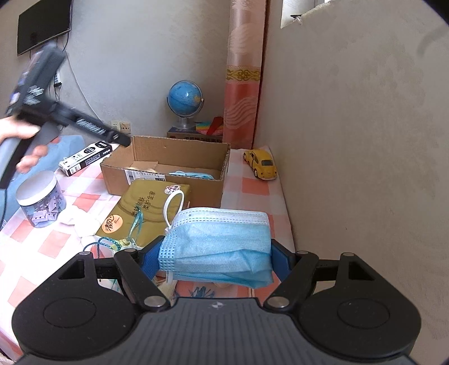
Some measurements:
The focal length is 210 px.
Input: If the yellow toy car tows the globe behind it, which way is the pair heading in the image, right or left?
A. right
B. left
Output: A
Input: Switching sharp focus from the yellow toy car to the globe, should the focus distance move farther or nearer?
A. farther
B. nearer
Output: A
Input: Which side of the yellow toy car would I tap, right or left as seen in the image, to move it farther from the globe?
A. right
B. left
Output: B
